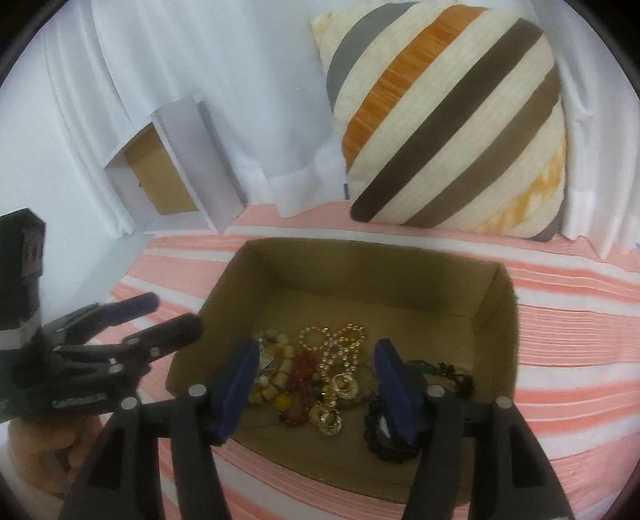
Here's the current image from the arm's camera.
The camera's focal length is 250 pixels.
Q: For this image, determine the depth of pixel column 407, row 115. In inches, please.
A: Its depth is about 10.0 in.
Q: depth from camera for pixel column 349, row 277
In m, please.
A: Estimated at 0.268 m.
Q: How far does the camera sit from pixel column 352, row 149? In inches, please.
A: 13.0 in, roughly.
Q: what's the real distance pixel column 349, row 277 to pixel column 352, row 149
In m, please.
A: About 0.202 m.
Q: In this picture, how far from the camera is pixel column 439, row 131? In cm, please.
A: It's roughly 24.5 cm from the lens.
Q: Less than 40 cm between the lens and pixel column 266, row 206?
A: No
